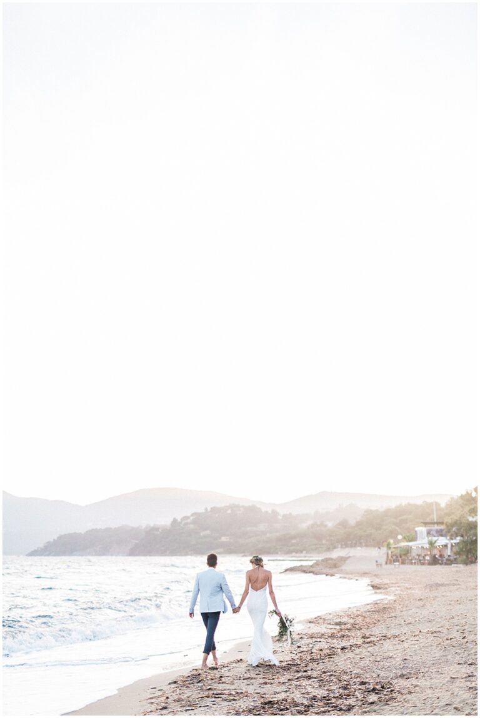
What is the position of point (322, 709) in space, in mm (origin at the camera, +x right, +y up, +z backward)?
(855, -3621, -6496)

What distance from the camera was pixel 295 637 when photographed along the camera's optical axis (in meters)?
13.0

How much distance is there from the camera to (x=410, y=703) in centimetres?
617

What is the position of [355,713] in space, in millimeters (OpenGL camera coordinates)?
(1138, -3485, -6176)

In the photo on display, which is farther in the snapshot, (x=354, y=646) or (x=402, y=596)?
(x=402, y=596)

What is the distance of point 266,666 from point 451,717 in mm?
4311

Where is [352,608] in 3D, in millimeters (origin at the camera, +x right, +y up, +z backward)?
(3724, -8252, -20766)

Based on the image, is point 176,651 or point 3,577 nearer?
point 176,651

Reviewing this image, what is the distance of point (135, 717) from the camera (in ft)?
24.1

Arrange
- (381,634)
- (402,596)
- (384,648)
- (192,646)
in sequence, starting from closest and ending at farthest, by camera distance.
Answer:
(384,648)
(381,634)
(192,646)
(402,596)

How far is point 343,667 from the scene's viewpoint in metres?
8.89

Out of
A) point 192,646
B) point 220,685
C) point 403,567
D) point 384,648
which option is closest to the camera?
point 220,685

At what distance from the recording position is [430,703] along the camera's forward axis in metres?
6.03

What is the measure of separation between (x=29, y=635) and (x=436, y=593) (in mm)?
14500

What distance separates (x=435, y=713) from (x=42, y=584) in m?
44.4

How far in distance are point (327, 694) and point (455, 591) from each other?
18850 millimetres

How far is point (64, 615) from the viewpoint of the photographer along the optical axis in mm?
23984

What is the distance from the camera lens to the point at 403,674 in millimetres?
7637

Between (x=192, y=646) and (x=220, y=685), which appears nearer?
(x=220, y=685)

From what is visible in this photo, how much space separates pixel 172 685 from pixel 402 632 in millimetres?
5222

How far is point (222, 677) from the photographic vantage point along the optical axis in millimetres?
8945

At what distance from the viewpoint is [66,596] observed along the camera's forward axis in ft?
109

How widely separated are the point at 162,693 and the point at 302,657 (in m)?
2.56
